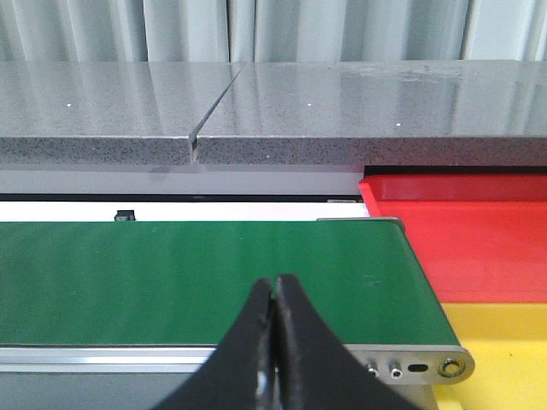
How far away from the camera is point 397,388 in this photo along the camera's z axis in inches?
10.08

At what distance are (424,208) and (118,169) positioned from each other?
0.405m

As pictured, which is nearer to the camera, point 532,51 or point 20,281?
point 20,281

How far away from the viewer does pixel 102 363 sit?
257mm

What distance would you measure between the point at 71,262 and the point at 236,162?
0.254 meters

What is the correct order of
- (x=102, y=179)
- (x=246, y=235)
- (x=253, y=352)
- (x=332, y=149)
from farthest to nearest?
(x=102, y=179), (x=332, y=149), (x=246, y=235), (x=253, y=352)

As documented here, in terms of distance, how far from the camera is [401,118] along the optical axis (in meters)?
0.588

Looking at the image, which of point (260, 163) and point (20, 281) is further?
point (260, 163)

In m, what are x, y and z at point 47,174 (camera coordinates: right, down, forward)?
(-0.303, -0.028, 0.576)

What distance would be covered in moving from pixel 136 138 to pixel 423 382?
1.377ft

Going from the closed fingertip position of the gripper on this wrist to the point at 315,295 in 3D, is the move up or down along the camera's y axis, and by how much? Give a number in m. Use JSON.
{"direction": "down", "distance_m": 0.038}

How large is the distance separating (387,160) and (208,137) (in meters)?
0.225

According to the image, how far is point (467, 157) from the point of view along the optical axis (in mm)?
520

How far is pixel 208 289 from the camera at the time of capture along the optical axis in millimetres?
299

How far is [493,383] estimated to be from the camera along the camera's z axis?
30.3 centimetres

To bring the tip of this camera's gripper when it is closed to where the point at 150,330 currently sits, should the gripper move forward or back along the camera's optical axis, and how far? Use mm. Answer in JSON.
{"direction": "forward", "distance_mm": 149}

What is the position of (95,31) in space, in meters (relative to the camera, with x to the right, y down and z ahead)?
(-0.463, -0.432, 1.118)

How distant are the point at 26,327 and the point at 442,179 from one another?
18.73 inches

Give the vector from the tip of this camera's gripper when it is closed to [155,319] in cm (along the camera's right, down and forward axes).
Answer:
(-7.8, 4.8, 15.8)

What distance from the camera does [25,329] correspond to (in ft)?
0.880

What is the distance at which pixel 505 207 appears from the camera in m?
0.543

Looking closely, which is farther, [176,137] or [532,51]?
[532,51]

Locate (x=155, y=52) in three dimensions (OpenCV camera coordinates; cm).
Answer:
(-30.3, -37.3, 110.8)

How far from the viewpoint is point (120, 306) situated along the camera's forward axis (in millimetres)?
286

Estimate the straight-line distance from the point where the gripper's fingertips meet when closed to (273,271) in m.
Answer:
0.203

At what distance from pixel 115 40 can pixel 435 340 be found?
111.7cm

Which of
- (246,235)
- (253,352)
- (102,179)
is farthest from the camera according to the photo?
(102,179)
